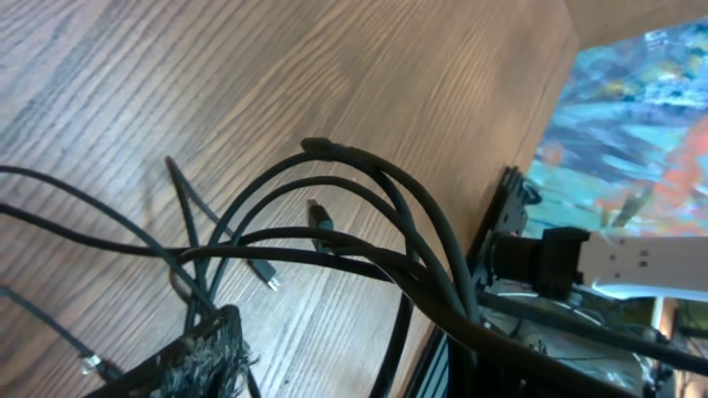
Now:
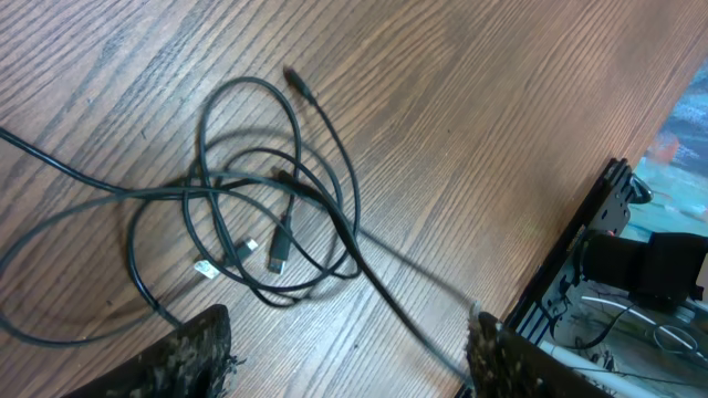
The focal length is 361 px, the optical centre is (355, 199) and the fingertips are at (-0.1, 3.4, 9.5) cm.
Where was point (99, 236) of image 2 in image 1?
out of view
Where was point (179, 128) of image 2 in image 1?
[62, 181]
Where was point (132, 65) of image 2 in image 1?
out of view
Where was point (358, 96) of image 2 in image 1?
[261, 132]
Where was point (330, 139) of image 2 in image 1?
[236, 175]
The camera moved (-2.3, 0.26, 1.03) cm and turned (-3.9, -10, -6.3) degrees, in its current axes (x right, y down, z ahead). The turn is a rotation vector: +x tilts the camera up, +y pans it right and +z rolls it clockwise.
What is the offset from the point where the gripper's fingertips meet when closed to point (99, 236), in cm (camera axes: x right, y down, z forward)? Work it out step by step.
In image 1: out of view, so can't triangulate
Depth ≈ 24.7 cm
Right of the camera ≈ -17.7 cm
Down from the camera ≈ 2.6 cm
Offset = (right, down, depth) - fingertips = (-17.7, 2.6, 24.7) - (-0.1, 3.4, 9.5) = (-17.6, -0.8, 15.2) cm
Is that point where the fingertips would close? no
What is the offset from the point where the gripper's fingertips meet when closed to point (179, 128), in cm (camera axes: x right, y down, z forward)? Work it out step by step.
In image 1: (62, 181)
Lens distortion: small, but the point shifts too little to triangulate reliably
Depth ≈ 26.1 cm
Right of the camera = (x - centre x) * depth / focal length = (179 - 355) * 26.1 / 361 = -12.7 cm
Down from the camera = (y - centre y) * depth / focal length = (128 - 199) * 26.1 / 361 = -5.1 cm
Offset = (right, down, depth) - fingertips = (-12.7, -5.1, 26.1) - (-0.1, 3.4, 9.5) = (-12.6, -8.5, 16.6) cm
Is that point where the fingertips would close? no
